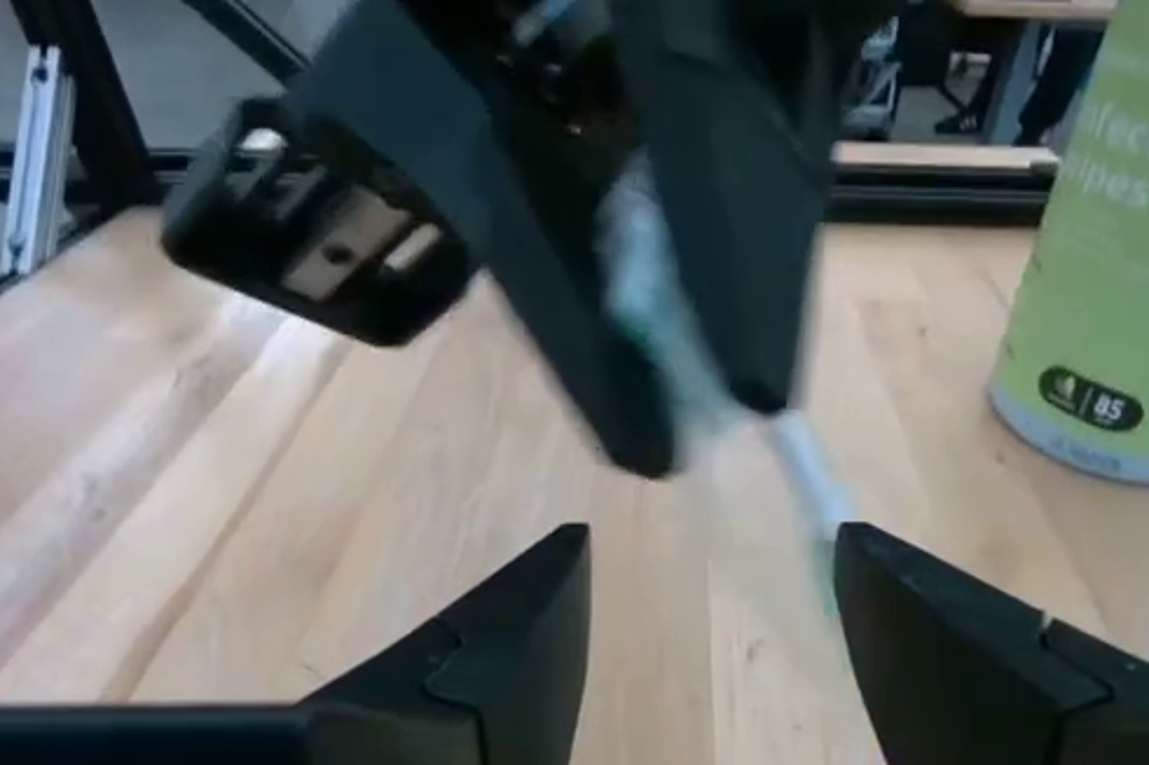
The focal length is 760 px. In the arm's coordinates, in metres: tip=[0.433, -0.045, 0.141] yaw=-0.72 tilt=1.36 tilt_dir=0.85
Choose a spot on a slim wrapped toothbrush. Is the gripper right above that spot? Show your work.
Slim wrapped toothbrush: at (693, 382)
Where the gripper would land: (713, 551)
Offset right in the picture ≈ -0.005 m
Offset up in the picture ≈ -0.008 m, ignoring height (the point only appears above the landing spot because of the viewpoint)
Picture right, in the arm's axes = (cos(yaw), sin(yaw)) = (cos(-0.72), sin(-0.72)) = (0.752, -0.659)
Picture up, in the arm's axes = (-sin(yaw), cos(yaw)) = (0.659, 0.752)
Move = offset right * picture right + offset up * picture up = -0.005 * (0.752, -0.659) + (-0.008) * (0.659, 0.752) = (-0.009, -0.003) m
Goal = tip + move = (0.433, -0.045) + (-0.009, -0.003) = (0.424, -0.048) m
Length of the move = sqrt((-0.009)^2 + (-0.003)^2) = 0.009 m
Lined up (within 0.02 m)? 0.009 < 0.02, so yes
